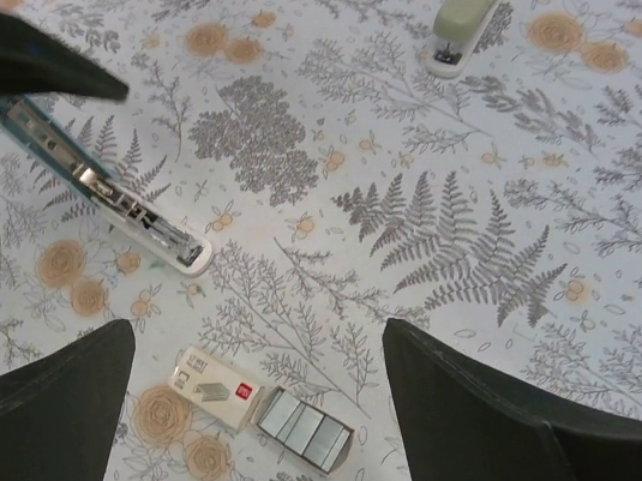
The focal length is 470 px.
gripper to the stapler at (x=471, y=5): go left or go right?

Right.

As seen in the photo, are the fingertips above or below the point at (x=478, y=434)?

Above.

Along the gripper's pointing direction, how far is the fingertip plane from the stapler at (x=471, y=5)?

275 millimetres.

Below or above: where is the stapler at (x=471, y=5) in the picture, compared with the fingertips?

Above.

